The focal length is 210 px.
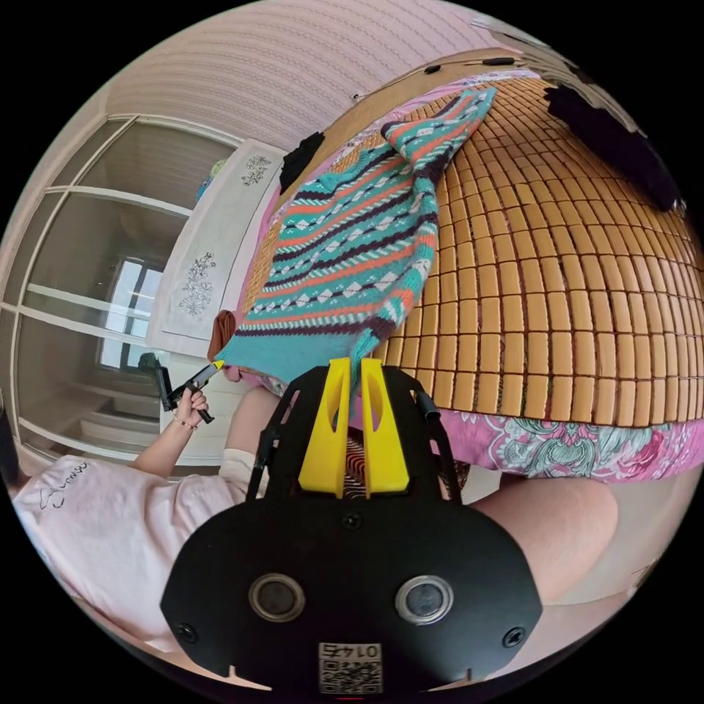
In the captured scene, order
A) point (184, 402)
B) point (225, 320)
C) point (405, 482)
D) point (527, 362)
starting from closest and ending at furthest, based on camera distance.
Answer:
point (405, 482)
point (527, 362)
point (184, 402)
point (225, 320)

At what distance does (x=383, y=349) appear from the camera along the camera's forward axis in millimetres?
265

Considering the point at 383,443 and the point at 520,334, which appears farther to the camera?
the point at 520,334

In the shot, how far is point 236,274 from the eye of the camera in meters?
1.079

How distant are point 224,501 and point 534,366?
0.463 meters

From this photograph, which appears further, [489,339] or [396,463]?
[489,339]

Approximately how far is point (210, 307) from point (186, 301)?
5.96 inches

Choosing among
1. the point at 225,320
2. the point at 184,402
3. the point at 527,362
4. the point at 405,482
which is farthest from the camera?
the point at 225,320

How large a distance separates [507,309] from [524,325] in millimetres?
23

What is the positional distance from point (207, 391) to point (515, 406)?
1.537 m

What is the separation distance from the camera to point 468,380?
18.1 cm

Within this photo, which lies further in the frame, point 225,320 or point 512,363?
point 225,320

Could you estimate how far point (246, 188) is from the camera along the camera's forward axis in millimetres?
1000

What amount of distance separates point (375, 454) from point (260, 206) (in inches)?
62.86

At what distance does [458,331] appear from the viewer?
19.7 centimetres

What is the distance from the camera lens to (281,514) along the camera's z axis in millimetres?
44

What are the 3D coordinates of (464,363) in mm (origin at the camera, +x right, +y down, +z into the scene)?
(113, 4, 187)

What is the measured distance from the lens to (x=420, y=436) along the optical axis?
71 millimetres

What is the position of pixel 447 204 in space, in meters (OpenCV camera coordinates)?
(0.135, -0.216, 0.220)

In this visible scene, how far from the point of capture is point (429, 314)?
0.736ft

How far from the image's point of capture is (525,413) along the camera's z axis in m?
0.137

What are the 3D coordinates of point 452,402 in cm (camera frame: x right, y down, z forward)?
(10.2, 4.3, 19.0)

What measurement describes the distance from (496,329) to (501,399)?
0.216 feet
